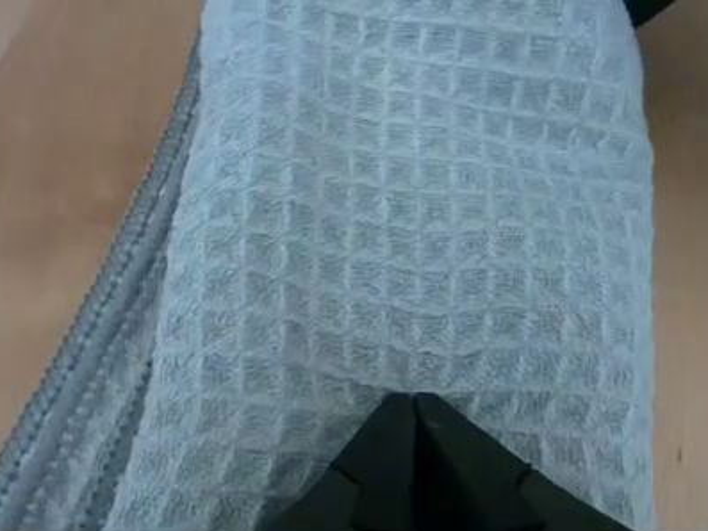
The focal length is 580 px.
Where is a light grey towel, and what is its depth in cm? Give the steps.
Location: (411, 246)
Endpoints: (168, 266), (650, 266)
Span in pixels = 650 - 168 = 482 px
Real span ≈ 8.6 cm
Depth = focal length * real span / span in pixels = 580 * 8.6 / 482 = 10.3 cm
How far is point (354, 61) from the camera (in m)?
0.116
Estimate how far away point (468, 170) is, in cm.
11.2
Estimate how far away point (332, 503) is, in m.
0.065
